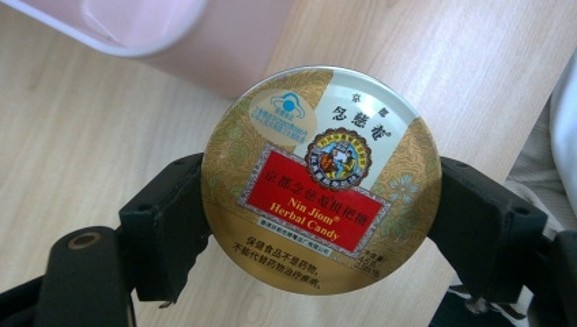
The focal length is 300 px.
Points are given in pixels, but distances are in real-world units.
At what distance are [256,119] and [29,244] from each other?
0.881 ft

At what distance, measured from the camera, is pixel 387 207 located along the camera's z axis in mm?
85

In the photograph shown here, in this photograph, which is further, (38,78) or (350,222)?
(38,78)

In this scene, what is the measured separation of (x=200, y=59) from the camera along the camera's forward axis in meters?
0.120

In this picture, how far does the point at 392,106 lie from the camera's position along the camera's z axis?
0.078 metres

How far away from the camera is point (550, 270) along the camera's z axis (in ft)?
0.199

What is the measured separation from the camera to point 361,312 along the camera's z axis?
0.223m

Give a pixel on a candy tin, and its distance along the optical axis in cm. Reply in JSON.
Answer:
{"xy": [321, 179], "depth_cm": 8.3}

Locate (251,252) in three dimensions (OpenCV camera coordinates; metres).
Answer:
(-0.011, 0.027, 0.090)

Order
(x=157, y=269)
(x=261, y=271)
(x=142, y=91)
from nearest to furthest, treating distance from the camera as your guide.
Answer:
(x=157, y=269) → (x=261, y=271) → (x=142, y=91)

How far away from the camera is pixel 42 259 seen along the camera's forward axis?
23.9cm

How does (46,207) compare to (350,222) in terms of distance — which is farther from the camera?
(46,207)

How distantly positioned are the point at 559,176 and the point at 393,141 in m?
0.260

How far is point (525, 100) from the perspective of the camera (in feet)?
0.664

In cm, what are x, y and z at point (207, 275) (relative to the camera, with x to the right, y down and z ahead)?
(-6.3, 8.7, 22.9)

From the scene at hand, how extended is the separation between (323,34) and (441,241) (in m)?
0.167

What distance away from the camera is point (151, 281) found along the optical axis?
0.069m

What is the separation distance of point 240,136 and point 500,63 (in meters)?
0.208
